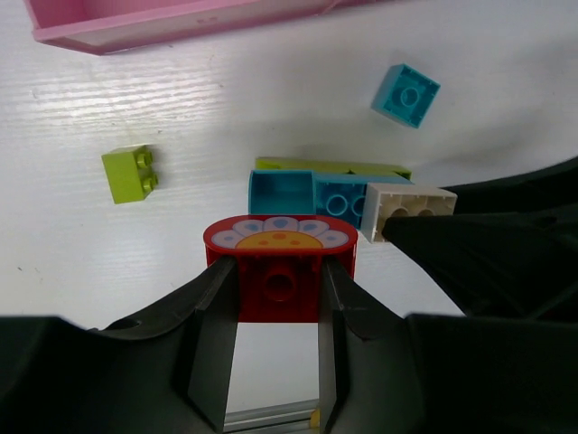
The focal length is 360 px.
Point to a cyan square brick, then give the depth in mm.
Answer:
(405, 94), 241 mm

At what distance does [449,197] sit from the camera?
201 mm

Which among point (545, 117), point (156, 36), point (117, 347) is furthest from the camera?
point (545, 117)

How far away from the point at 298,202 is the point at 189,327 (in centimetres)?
11.6

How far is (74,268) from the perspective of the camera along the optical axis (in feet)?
0.877

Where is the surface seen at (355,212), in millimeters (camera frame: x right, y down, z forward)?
(40, -4, 214)

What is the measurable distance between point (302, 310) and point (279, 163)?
143 millimetres

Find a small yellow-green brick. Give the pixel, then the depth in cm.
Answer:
(132, 172), 22.0 cm

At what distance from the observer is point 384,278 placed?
1.011ft

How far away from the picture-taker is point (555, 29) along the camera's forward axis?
10.11 inches

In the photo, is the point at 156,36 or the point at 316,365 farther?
the point at 316,365

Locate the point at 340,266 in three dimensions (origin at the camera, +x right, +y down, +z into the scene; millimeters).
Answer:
(18, 16, 123)

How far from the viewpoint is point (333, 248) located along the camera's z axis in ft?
0.436

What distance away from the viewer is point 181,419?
0.244 ft

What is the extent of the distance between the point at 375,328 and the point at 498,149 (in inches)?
10.71

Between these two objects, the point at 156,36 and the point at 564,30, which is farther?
the point at 564,30

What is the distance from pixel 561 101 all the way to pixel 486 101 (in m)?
0.065

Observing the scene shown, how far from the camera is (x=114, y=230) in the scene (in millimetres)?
262

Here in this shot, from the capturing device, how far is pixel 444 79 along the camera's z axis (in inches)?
10.15
